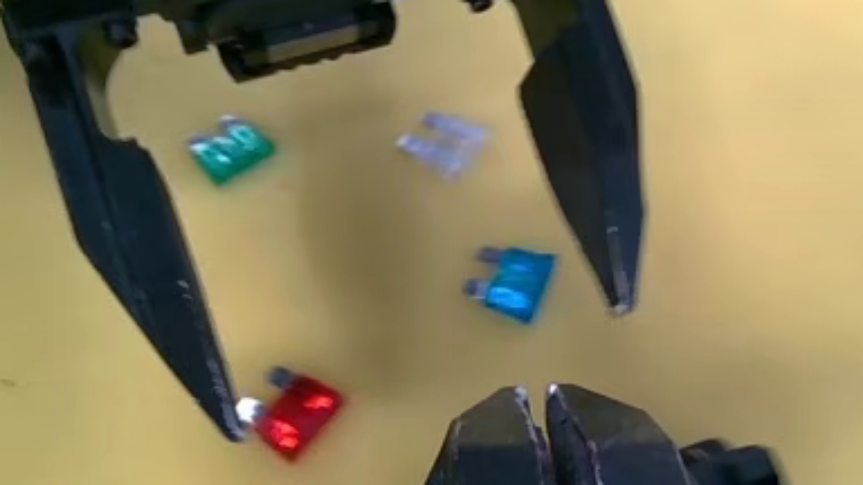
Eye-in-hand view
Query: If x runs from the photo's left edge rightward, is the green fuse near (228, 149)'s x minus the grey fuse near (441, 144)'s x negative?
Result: yes
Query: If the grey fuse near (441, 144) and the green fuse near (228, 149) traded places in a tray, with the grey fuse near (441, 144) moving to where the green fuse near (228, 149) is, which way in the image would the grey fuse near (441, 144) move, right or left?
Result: left
